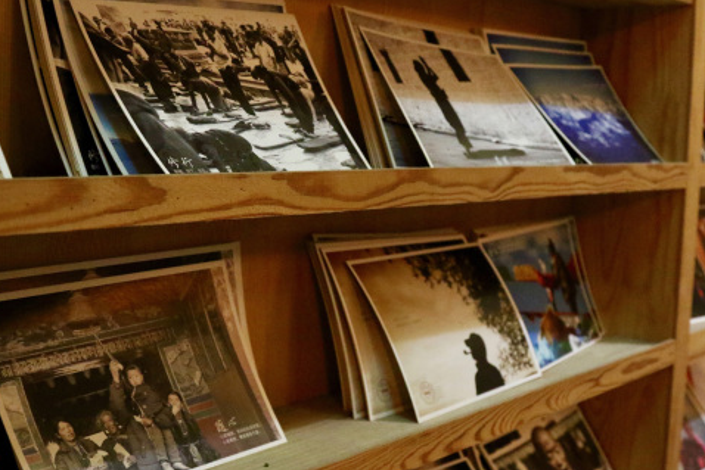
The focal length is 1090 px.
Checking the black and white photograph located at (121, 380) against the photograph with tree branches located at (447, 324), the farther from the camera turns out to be the photograph with tree branches.
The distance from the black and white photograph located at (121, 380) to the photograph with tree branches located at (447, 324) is 22.5 centimetres.
